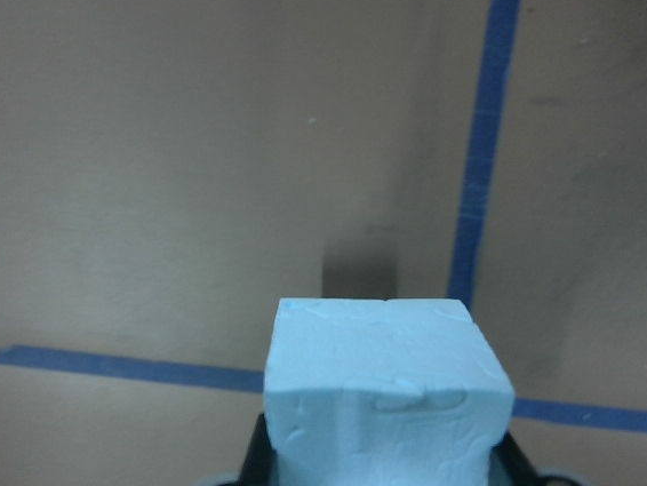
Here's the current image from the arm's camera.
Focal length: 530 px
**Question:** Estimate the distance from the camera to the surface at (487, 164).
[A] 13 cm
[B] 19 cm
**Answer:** B

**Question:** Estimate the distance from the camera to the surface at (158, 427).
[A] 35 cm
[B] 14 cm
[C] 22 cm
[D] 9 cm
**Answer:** C

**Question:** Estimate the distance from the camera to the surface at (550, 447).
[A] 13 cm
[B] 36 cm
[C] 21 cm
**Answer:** C

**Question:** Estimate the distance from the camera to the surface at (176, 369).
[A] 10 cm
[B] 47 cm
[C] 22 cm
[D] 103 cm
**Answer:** C

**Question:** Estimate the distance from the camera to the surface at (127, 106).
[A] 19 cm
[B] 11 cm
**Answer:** A

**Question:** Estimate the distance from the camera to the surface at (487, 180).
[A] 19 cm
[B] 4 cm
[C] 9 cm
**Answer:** A

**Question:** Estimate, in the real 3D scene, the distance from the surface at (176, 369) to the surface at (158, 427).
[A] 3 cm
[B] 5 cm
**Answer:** A

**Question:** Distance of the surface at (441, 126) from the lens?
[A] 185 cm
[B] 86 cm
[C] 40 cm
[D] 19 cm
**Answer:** D

